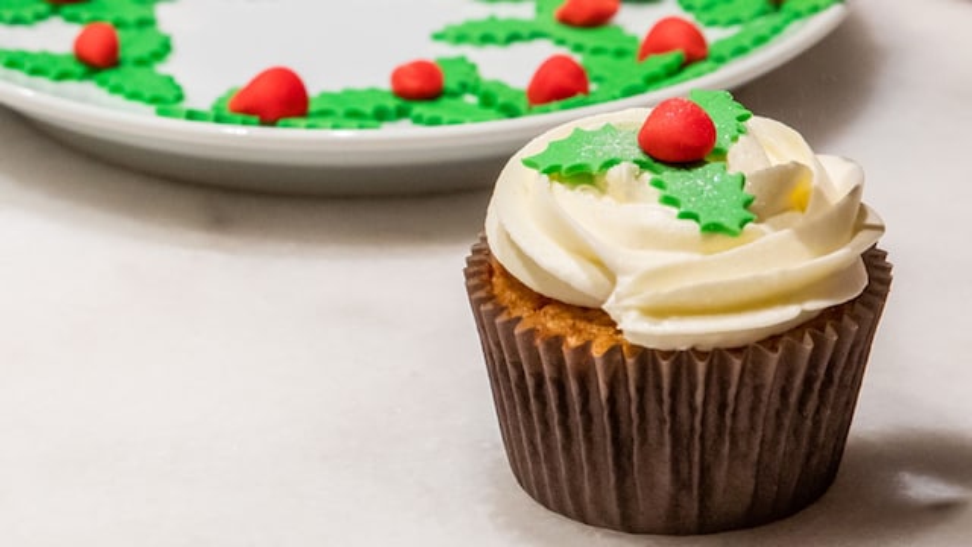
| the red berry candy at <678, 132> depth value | 39.1 cm. |
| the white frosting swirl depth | 37.8 cm. |
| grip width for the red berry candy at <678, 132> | 1.3 cm. |
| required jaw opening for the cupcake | 7.2 cm. |
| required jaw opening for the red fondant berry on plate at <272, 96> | 1.2 cm. |
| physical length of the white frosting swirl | 6.2 cm. |
